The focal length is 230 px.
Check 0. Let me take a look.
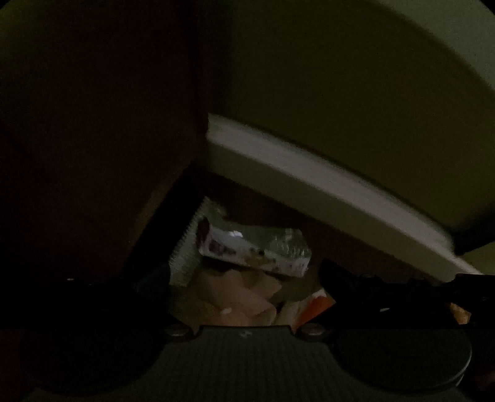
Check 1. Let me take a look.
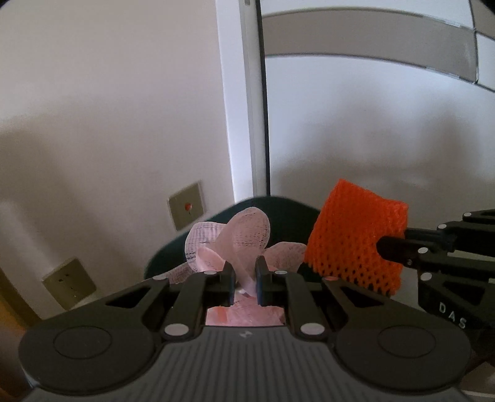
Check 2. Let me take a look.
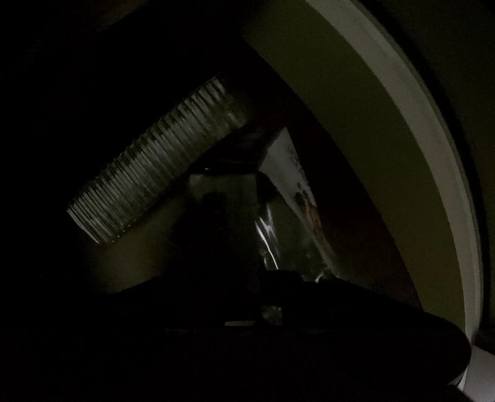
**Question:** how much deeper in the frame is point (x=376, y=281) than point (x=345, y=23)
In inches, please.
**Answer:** Around 5.6 inches.

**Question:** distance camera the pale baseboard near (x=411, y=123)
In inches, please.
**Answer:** Around 4.7 inches.

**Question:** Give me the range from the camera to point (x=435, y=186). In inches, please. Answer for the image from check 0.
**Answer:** Around 9.8 inches.

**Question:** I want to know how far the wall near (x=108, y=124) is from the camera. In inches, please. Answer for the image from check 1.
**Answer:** Around 11.3 inches.

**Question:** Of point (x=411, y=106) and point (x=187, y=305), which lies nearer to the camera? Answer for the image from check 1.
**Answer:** Point (x=187, y=305).

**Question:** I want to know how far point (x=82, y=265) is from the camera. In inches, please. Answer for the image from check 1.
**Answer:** Around 11.8 inches.

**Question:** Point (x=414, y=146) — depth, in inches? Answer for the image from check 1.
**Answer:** Around 12.7 inches.

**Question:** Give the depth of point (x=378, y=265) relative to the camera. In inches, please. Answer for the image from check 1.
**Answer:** Around 6.1 inches.

